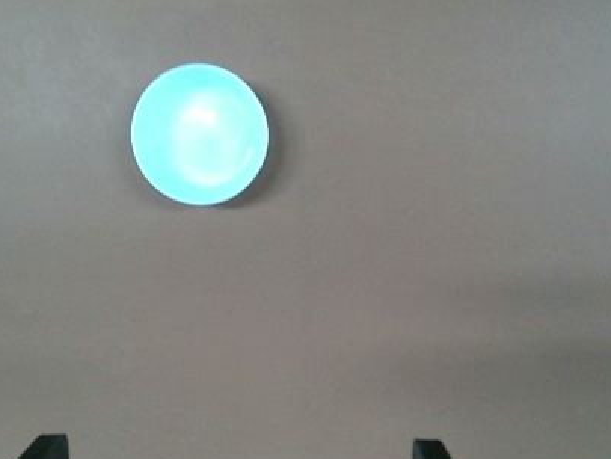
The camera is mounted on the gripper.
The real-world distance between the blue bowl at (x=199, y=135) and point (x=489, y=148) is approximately 10 inches.
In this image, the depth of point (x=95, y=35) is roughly 21 inches.
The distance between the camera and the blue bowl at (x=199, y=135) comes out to 21 inches.
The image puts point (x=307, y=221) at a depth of 22 inches.
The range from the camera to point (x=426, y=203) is 21 inches.
